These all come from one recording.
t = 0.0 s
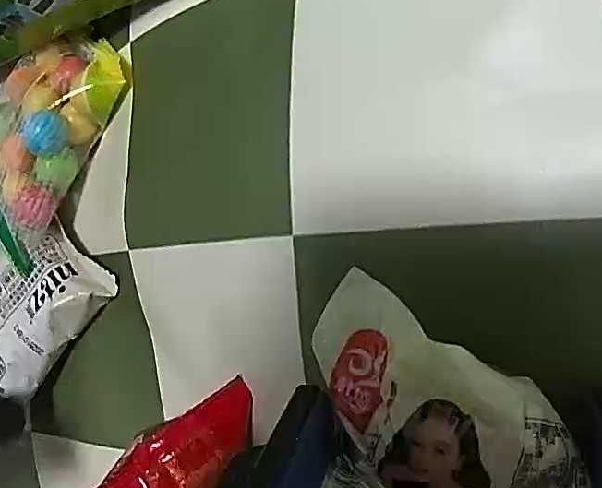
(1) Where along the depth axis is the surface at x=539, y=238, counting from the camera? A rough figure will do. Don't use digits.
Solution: eleven centimetres
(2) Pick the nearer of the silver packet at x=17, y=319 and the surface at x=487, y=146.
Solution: the surface at x=487, y=146
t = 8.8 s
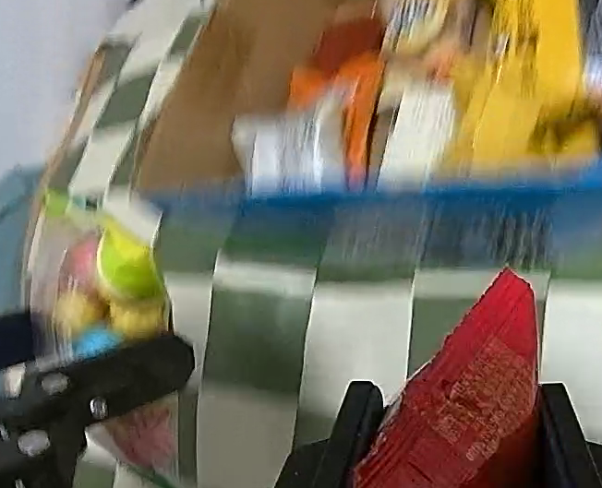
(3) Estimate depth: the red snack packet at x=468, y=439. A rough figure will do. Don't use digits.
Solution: nine centimetres
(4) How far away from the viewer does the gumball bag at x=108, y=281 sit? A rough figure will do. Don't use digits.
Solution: sixteen centimetres
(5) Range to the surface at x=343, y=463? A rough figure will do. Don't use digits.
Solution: nine centimetres
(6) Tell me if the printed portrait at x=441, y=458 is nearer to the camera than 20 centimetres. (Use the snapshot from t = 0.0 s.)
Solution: yes
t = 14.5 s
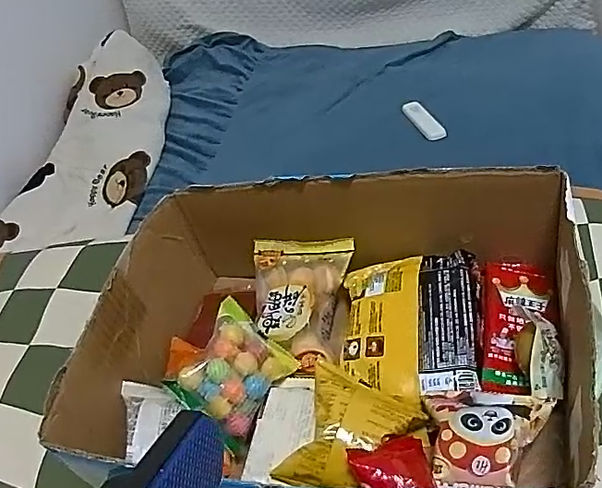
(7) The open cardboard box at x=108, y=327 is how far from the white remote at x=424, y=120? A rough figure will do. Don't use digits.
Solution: one hundred four centimetres
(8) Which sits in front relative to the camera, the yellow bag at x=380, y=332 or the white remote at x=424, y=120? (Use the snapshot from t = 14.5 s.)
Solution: the yellow bag
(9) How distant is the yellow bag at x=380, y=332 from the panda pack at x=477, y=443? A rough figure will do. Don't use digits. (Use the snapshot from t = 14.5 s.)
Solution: twelve centimetres
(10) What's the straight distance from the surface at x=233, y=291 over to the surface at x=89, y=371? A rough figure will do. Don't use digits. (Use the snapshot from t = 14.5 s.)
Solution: seventeen centimetres
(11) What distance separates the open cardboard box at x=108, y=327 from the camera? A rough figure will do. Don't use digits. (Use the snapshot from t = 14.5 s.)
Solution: forty-two centimetres
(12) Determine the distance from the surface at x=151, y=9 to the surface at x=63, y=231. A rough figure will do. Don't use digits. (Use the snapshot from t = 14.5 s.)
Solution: eighty-nine centimetres
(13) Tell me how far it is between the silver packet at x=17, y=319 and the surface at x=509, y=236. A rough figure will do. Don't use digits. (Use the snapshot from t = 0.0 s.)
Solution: eighteen centimetres
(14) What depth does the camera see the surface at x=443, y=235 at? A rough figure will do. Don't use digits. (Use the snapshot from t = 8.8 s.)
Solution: twenty-six centimetres
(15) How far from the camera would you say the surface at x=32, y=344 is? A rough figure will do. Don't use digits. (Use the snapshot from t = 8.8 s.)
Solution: eighteen centimetres
